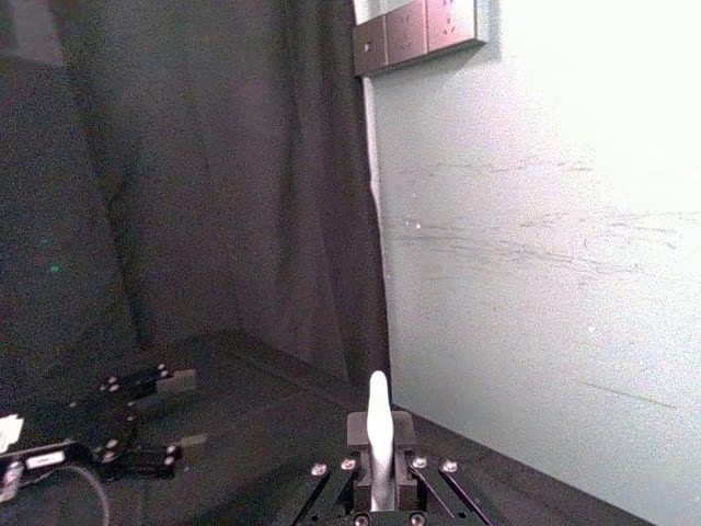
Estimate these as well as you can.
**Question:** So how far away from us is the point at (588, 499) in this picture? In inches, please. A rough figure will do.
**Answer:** 15 in.

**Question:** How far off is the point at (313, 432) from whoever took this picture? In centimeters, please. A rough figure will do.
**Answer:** 50 cm.

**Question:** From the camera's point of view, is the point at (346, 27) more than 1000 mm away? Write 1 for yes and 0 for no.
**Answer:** 0

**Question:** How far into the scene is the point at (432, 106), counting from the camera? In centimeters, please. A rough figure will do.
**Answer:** 78 cm.

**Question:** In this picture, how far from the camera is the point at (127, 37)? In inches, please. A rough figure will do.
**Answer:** 27 in.

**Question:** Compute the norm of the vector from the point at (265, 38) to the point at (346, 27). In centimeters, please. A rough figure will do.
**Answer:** 16 cm.

